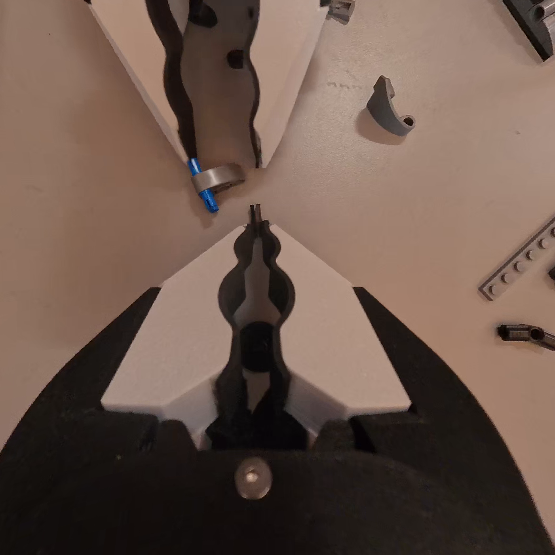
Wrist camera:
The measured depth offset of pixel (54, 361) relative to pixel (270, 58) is two inches.
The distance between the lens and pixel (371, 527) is two inches.
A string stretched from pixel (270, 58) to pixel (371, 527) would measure five inches.
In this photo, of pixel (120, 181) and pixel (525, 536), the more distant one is pixel (120, 181).
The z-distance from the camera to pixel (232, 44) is six inches.
